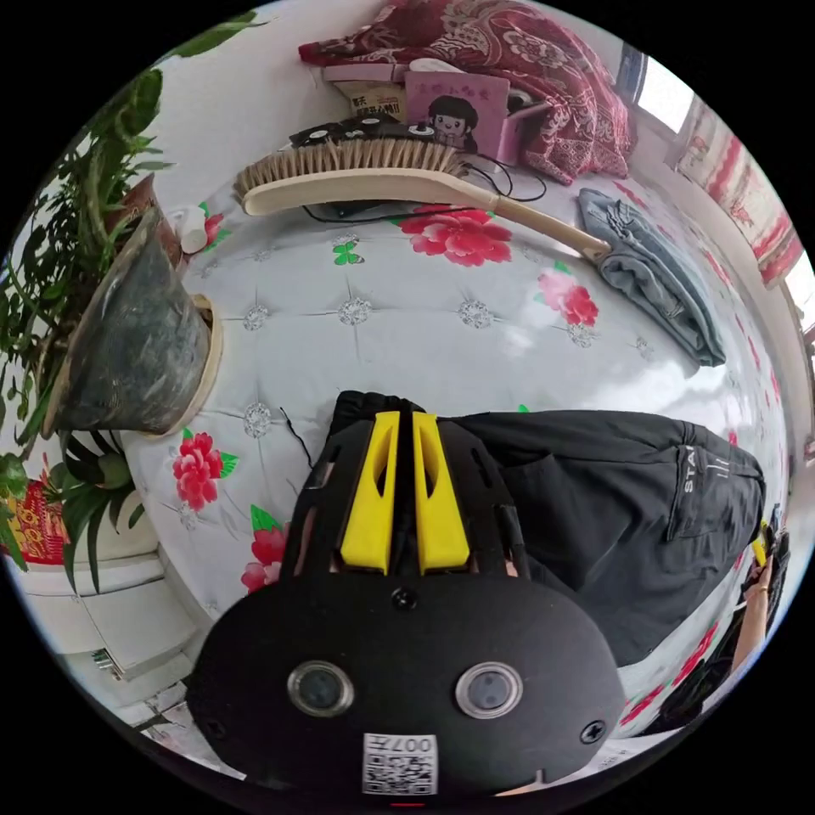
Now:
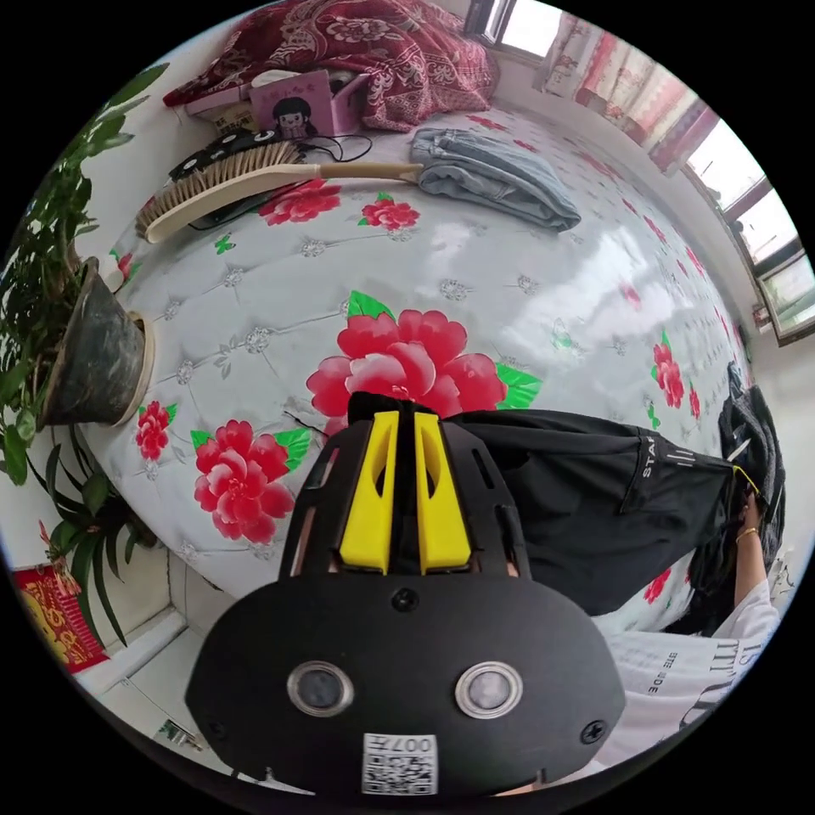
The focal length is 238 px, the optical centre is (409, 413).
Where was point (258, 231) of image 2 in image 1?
[398, 253]
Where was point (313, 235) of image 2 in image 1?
[477, 293]
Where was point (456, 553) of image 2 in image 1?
on the gripper
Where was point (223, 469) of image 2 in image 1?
hidden
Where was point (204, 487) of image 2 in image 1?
[255, 576]
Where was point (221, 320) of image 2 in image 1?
[325, 370]
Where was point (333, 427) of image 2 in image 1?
hidden
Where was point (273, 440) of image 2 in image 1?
hidden
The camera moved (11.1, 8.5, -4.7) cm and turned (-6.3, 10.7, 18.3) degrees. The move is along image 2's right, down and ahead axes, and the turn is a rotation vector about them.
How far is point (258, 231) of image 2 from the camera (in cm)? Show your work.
In image 1: (398, 253)
Lens distortion: too large to triangulate
Depth by eye ≈ 24.3 cm
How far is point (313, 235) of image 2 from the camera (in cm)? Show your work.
In image 1: (477, 293)
Lens distortion: too large to triangulate
Depth by eye ≈ 24.8 cm
